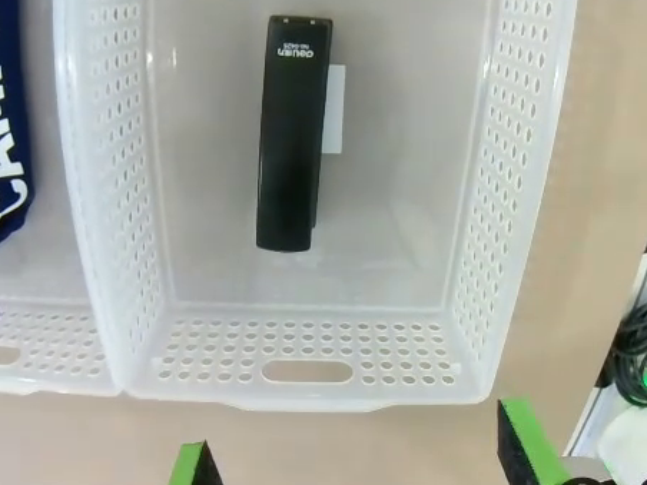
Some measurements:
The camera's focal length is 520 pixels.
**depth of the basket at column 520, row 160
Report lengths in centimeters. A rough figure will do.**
24 centimeters

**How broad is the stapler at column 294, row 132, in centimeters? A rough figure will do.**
3 centimeters

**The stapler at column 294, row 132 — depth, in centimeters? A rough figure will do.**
24 centimeters

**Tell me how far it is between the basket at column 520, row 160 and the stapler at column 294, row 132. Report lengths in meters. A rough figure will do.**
0.11 meters

